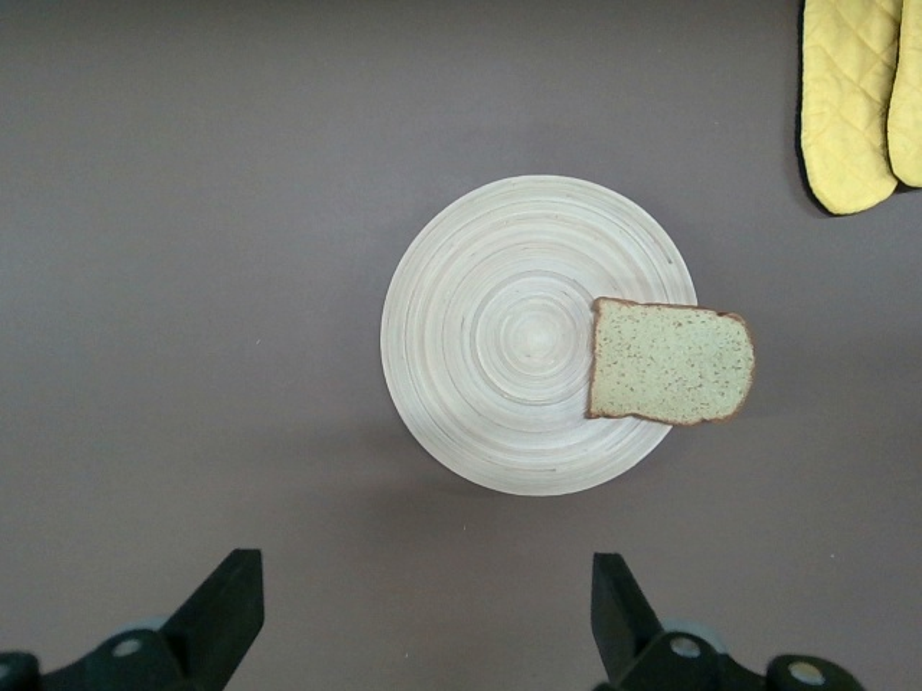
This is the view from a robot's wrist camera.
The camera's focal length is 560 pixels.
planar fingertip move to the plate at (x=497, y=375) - Right 41mm, up 6mm.
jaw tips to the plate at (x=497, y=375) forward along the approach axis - 386mm.
